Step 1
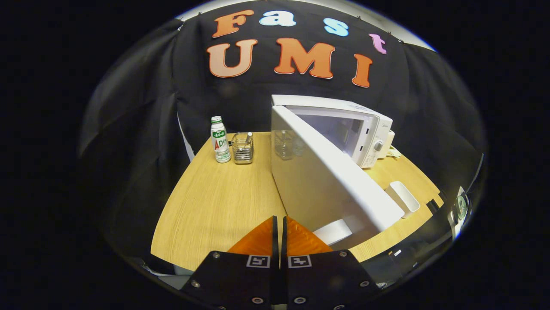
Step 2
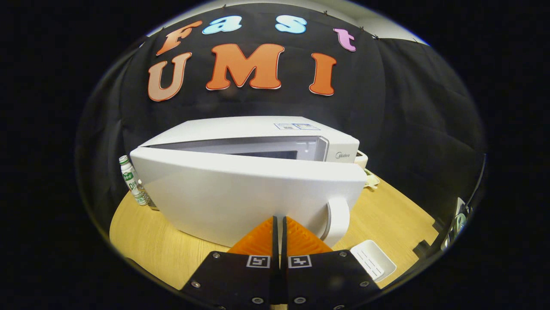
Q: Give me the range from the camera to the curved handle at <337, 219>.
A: ~4.6 inches.
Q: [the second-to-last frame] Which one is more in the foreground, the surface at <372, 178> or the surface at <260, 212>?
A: The surface at <260, 212>.
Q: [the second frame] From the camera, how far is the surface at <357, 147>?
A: ~9.5 inches.
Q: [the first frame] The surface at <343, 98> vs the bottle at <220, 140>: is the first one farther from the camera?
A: Yep.
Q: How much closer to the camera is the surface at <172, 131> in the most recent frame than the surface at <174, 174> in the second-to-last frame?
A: 19.6 inches.
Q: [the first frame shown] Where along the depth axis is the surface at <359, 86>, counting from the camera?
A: ~28.0 inches.
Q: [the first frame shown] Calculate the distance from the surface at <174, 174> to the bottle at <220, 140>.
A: ~22.9 inches.
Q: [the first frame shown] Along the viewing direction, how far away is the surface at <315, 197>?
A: ~6.6 inches.
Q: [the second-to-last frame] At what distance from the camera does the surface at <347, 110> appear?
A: ~14.3 inches.
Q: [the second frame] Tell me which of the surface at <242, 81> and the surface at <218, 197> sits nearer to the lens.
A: The surface at <218, 197>.
